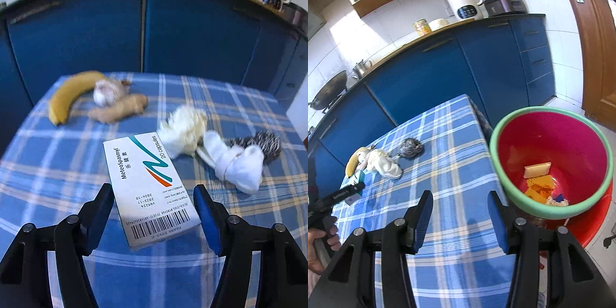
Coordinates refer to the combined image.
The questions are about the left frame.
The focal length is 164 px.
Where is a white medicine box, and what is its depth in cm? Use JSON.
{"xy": [149, 186], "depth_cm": 11.1}
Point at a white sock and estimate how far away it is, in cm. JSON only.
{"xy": [236, 164], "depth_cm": 15.1}
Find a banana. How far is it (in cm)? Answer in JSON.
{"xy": [71, 93], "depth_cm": 25.0}
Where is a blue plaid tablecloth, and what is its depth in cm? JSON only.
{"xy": [53, 164], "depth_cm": 18.4}
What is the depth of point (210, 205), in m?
0.09
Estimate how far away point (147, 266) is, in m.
0.12
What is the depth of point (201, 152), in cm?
19.2
